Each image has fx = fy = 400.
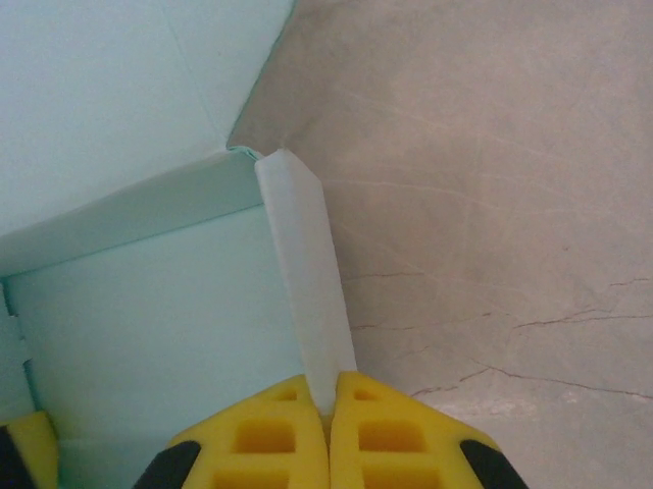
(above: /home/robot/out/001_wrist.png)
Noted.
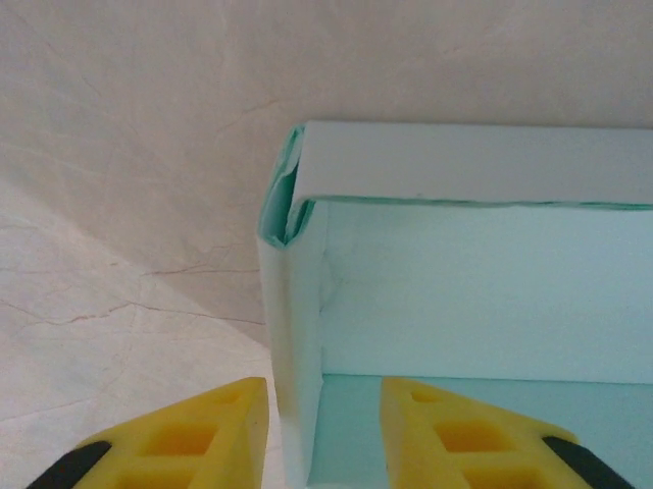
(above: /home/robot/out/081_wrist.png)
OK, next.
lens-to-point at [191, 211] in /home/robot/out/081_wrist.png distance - 11.1 cm
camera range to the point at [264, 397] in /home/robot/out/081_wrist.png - 8.6 cm
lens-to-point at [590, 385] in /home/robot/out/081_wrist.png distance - 14.8 cm
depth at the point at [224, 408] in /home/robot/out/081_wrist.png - 7.4 cm
